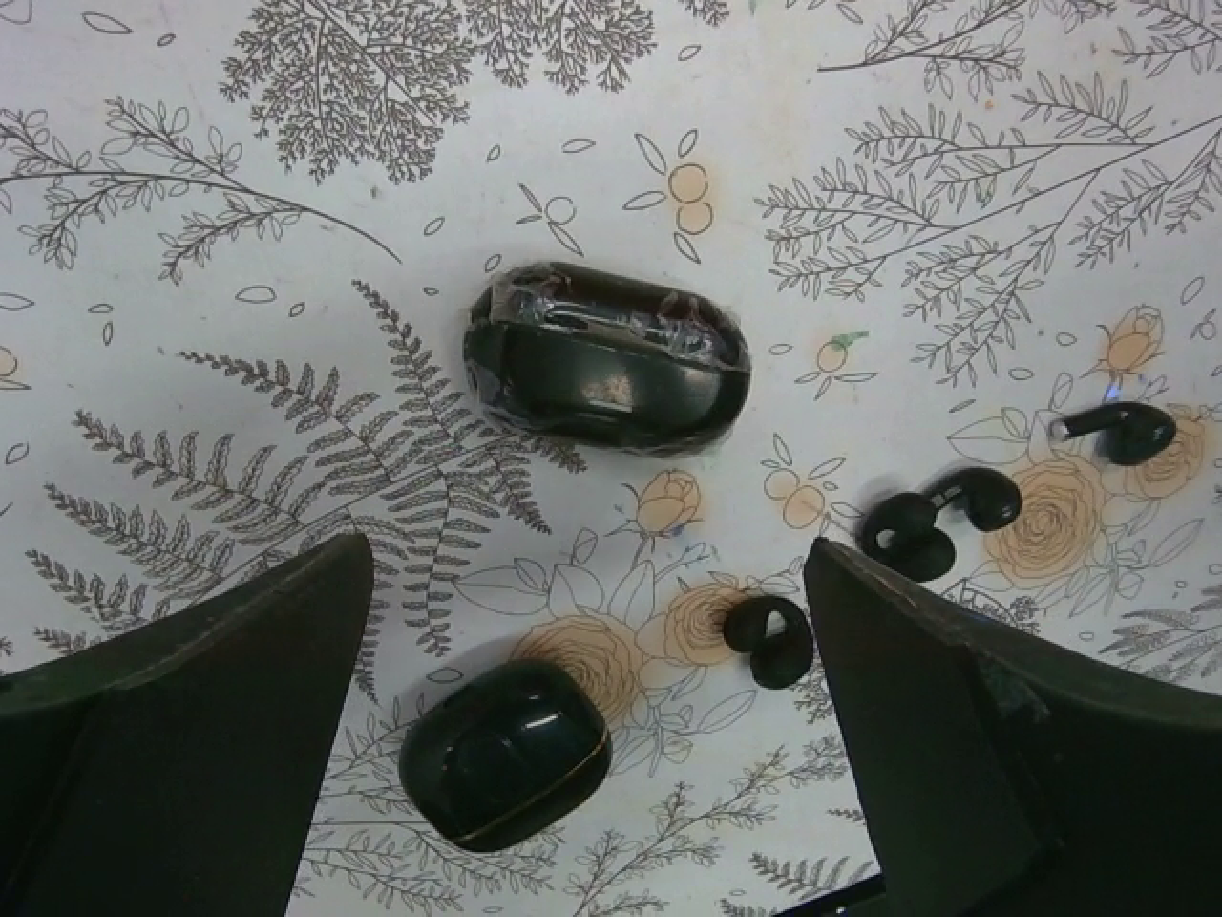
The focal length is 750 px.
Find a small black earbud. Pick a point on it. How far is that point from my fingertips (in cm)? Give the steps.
Where the fingertips would meet: pixel (589, 556), depth ≈ 14.9 cm
Small black earbud: pixel (783, 658), depth ≈ 21.0 cm
Ahead = object depth − fingertip depth = 21.0 − 14.9 = 6.1 cm
Right of the fingertips ≈ 5.4 cm
Down from the fingertips ≈ 3.6 cm
Distance = √(ahead² + right² + down²) = √(6.1² + 5.4² + 3.6²) = 8.9 cm
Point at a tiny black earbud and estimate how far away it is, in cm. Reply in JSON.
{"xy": [902, 535], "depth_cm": 21.1}
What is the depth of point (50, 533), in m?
0.18
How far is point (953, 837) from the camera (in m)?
0.09
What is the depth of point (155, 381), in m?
0.17
